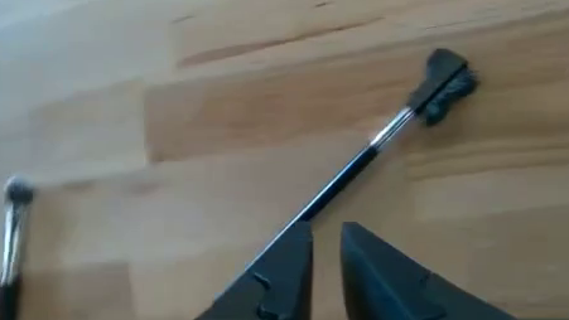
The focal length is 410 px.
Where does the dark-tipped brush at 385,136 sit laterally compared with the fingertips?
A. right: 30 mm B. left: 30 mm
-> A. right: 30 mm
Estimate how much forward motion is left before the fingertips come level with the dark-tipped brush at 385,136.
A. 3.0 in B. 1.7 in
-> A. 3.0 in
